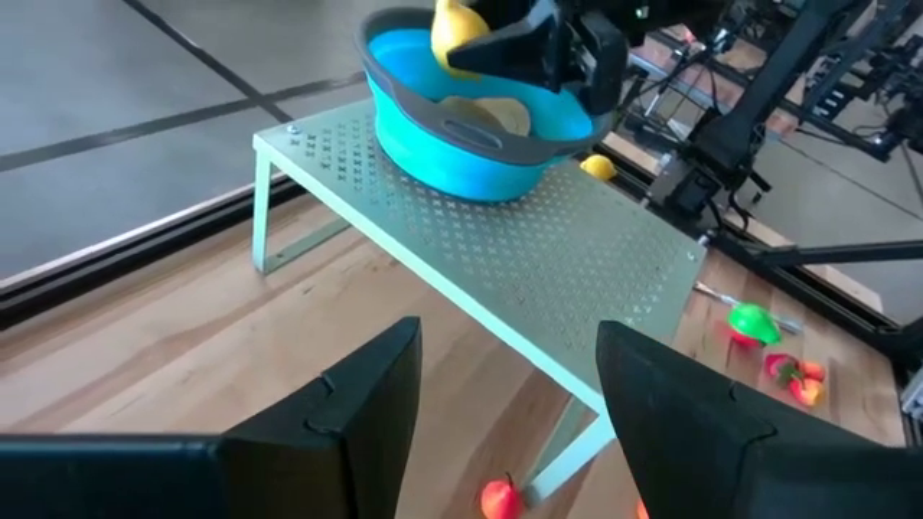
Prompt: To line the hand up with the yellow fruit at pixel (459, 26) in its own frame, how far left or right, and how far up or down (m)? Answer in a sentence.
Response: It's 0.015 meters left and 0.101 meters up in the gripper's frame.

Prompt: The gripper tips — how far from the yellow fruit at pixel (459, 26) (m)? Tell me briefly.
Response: 0.288 meters from the fingertips.

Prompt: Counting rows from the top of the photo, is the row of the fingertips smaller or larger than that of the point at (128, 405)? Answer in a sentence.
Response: The row number is smaller for the fingertips.

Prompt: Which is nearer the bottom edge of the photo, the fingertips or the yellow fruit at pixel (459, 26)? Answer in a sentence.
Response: The fingertips are closer to the bottom edge than the yellow fruit at pixel (459, 26).

